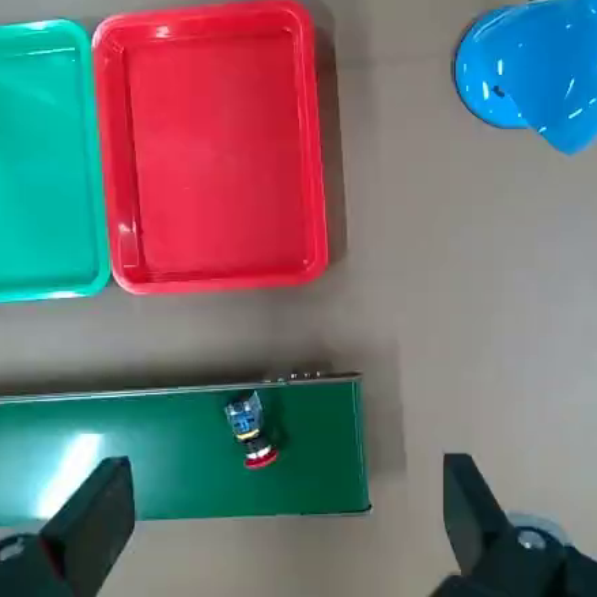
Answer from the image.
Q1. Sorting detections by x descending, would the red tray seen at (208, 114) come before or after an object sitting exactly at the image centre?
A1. after

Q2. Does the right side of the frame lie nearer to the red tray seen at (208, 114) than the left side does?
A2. no

